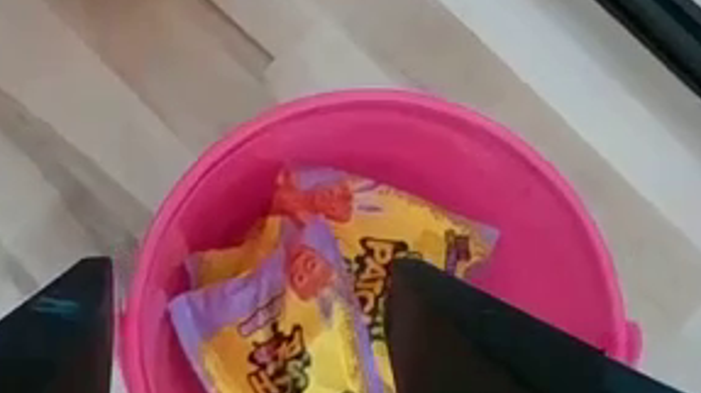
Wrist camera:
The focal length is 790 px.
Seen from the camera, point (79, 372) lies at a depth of 7.8 cm.
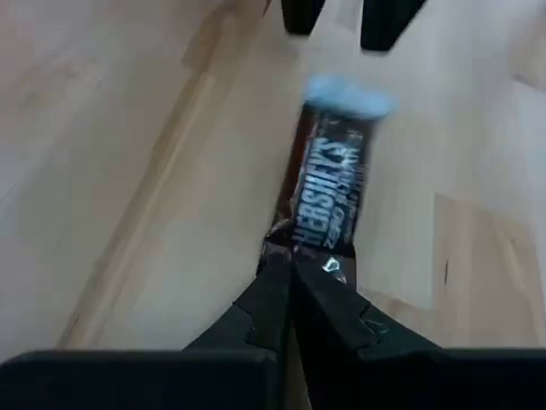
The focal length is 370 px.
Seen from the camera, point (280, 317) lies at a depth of 7.0 cm.
